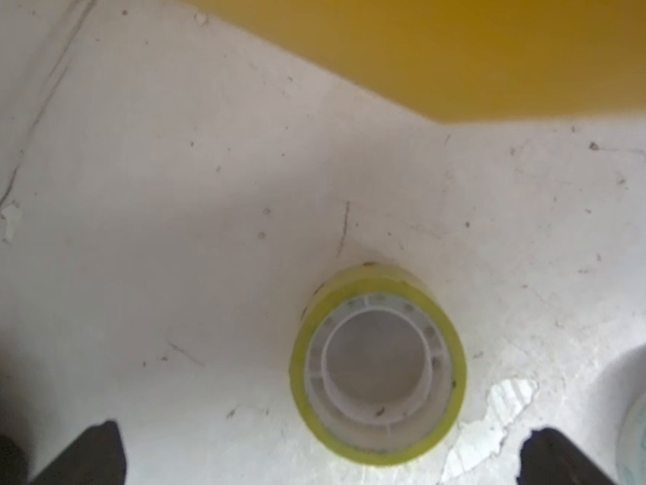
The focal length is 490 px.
Query: At what distance from the camera does the spot at pixel (641, 449) appear?
Result: about 13 cm
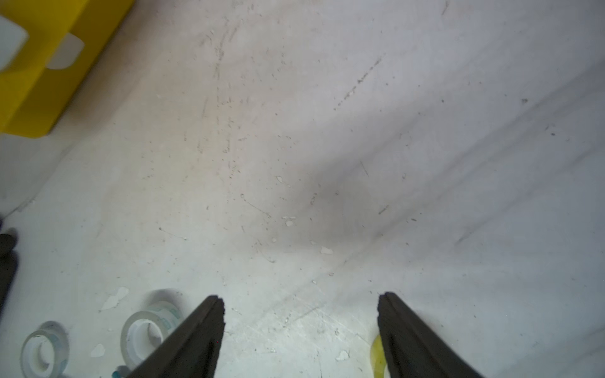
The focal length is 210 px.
Query: At what distance from the camera does the spot at pixel (447, 70) appear?
Result: about 17 cm
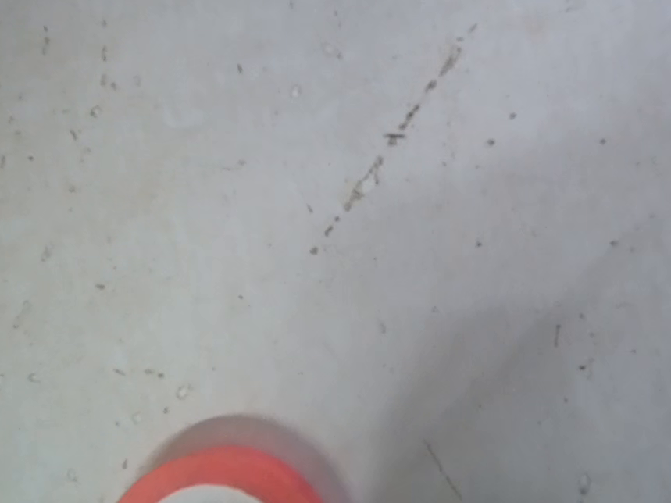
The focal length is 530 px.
Query: At what distance from the camera does the spot at pixel (547, 393) appear?
Result: about 10 cm
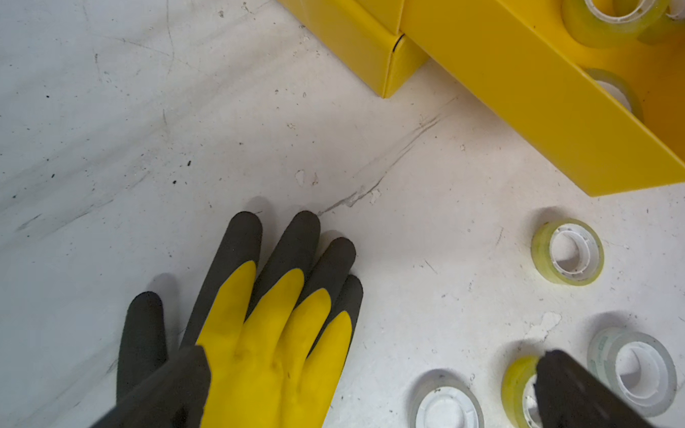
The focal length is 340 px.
Query: At what distance from the camera does the yellow-green roll near (516, 395) appear?
Result: about 21 cm
